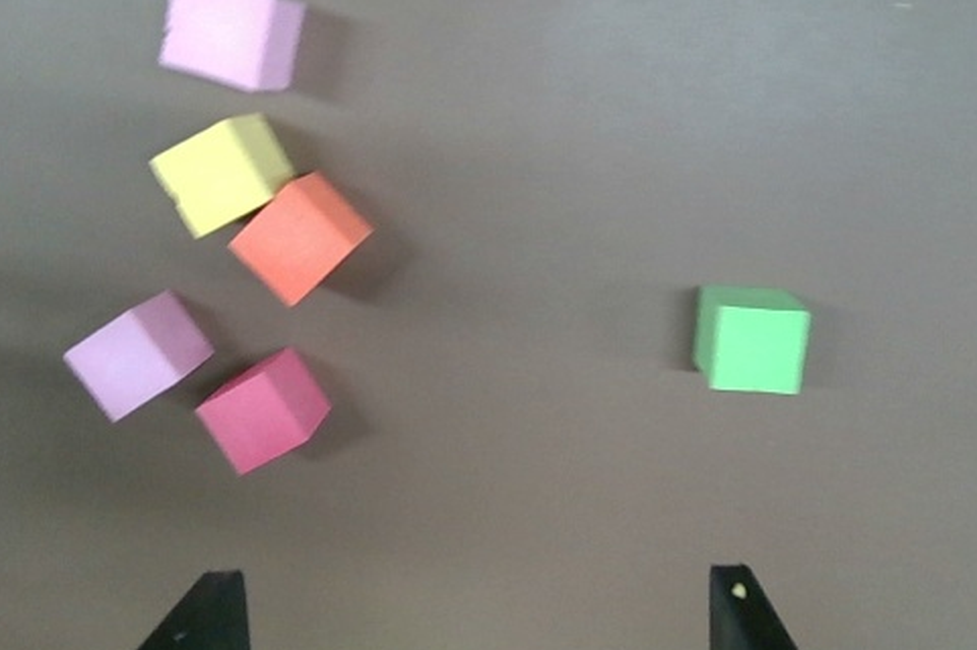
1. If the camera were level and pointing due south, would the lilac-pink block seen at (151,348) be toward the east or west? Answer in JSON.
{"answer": "east"}
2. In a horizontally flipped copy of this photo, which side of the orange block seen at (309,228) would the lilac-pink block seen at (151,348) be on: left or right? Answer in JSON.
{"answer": "right"}
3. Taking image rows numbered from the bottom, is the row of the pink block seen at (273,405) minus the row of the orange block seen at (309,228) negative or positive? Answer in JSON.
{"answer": "negative"}
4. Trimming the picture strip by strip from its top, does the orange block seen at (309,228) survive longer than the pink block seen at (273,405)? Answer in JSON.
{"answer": "no"}
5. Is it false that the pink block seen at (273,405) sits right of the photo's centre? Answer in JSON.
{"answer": "yes"}
